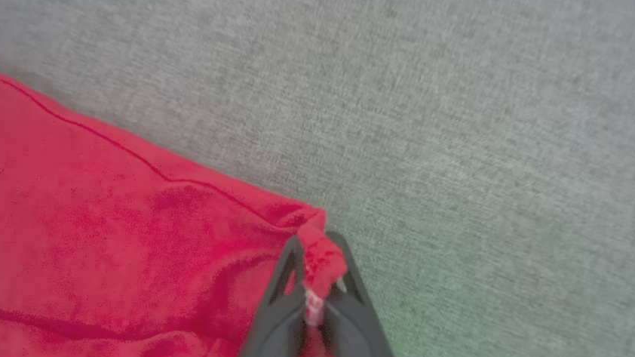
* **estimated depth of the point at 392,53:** 12.8 centimeters
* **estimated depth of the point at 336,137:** 12.4 centimeters
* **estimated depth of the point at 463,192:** 12.4 centimeters
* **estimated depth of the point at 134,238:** 11.0 centimeters
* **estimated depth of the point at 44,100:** 11.5 centimeters
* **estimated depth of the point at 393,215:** 12.2 centimeters
